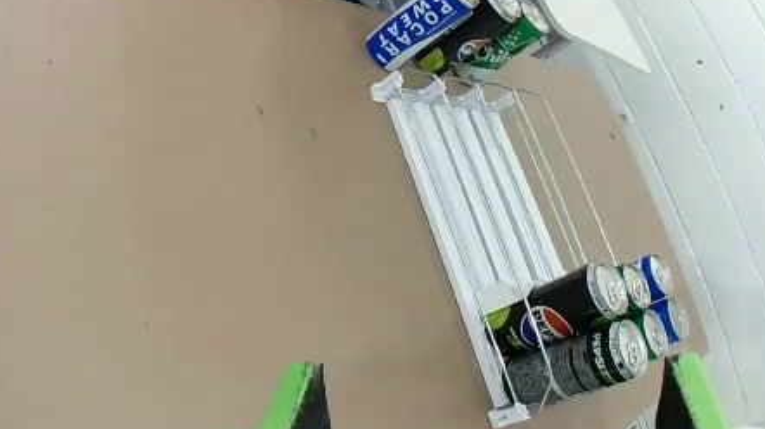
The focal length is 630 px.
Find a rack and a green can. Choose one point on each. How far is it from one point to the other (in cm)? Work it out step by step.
Rack: at (480, 161), depth ≈ 74.8 cm
Green can: at (530, 26), depth ≈ 74.5 cm
Difference across the image ≈ 17.8 cm
Depth difference = 74.8 - 74.5 = 0.3 cm
Distance = √(difference across the image² + depth difference²) = √(17.8² + 0.3²) = 17.8 cm
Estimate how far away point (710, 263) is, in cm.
185.9
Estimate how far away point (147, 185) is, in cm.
43.6
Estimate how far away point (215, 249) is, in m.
0.453
